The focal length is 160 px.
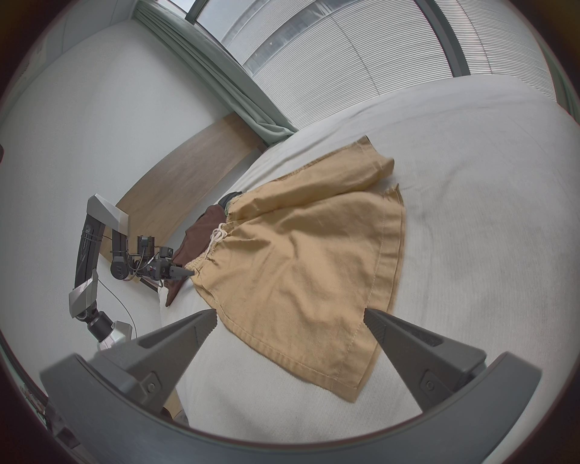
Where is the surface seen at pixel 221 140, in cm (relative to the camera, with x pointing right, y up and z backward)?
(-53.8, 73.3, -107.4)

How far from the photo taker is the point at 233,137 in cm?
114.0

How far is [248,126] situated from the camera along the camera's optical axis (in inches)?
48.11

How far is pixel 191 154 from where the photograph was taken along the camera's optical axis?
932 mm

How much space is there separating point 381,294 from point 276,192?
9.71 inches

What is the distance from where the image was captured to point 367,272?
0.489ft

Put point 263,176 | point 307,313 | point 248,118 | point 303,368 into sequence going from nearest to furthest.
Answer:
point 303,368, point 307,313, point 263,176, point 248,118

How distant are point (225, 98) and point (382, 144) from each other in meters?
1.327

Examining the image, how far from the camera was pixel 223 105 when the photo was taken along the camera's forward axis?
1085mm

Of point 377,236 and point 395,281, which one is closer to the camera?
point 395,281

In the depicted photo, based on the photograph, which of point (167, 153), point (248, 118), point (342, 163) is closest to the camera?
point (342, 163)

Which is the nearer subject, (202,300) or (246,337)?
(246,337)

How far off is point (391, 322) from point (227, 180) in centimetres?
125.9

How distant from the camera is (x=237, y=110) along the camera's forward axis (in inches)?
40.52

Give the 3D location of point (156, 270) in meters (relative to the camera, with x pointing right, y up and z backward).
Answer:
(-0.360, -0.102, -0.341)

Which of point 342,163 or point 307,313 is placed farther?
point 342,163

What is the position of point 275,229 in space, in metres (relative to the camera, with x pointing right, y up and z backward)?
(-0.026, 0.008, -0.303)

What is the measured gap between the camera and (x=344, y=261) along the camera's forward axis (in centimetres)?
17.5

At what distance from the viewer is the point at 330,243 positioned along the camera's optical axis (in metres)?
0.206

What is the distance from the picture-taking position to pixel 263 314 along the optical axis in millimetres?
194

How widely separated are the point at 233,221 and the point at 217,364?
1.148ft

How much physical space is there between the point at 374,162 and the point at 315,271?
17.9cm

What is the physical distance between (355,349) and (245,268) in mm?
224
